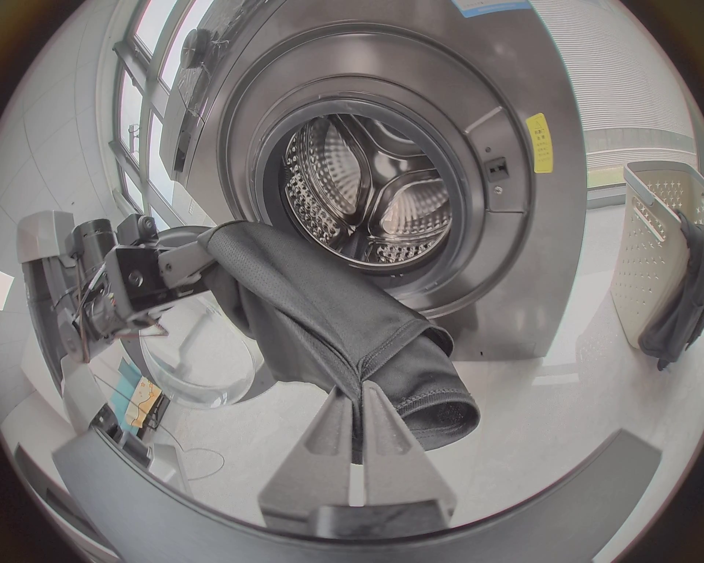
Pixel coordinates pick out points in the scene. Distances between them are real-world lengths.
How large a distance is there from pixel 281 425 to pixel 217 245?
2.672 ft

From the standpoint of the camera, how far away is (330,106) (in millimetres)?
147

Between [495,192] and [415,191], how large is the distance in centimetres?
33.9

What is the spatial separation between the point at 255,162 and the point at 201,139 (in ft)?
0.376

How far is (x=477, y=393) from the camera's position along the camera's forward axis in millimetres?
374

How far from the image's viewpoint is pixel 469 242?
0.210 m

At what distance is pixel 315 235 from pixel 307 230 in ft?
0.073

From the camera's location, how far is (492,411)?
12.71 inches

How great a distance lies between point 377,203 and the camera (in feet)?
1.741

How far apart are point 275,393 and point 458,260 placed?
0.895 metres

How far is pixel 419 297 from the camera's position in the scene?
320mm

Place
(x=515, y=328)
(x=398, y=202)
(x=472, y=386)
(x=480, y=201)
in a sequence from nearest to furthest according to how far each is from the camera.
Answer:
(x=480, y=201) < (x=515, y=328) < (x=472, y=386) < (x=398, y=202)

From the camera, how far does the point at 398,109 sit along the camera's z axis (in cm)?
13.4

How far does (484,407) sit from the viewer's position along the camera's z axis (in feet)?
1.120

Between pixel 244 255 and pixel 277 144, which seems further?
pixel 277 144

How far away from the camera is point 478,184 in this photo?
16.0cm

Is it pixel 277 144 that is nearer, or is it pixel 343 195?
pixel 277 144

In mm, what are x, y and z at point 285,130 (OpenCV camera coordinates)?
(-77, -175, 179)

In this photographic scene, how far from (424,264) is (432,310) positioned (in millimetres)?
85

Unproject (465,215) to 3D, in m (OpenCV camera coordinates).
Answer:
(0.127, -0.074, 0.188)

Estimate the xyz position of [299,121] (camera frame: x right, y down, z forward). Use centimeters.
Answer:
(-5.7, -17.5, 16.6)

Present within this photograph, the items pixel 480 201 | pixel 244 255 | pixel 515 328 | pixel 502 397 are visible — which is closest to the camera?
pixel 244 255

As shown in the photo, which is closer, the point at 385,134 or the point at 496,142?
the point at 496,142
